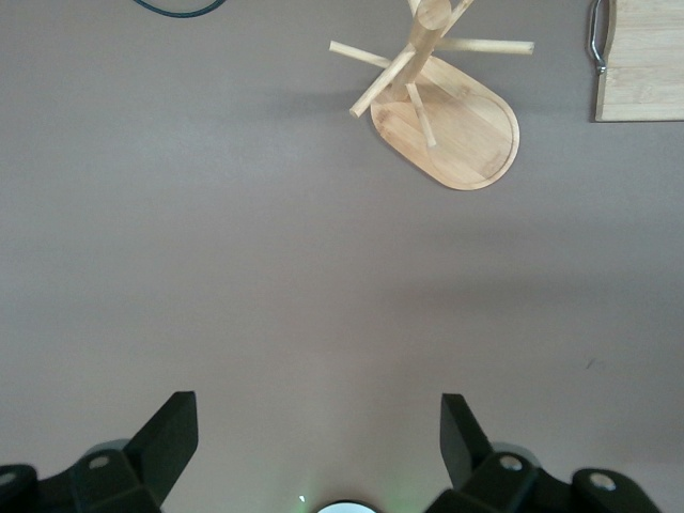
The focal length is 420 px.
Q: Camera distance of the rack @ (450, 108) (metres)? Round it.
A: 0.56 m
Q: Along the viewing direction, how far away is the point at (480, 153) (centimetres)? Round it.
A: 57 cm
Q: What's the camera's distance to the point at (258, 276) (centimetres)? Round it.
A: 63 cm
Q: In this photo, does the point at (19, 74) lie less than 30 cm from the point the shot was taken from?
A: no
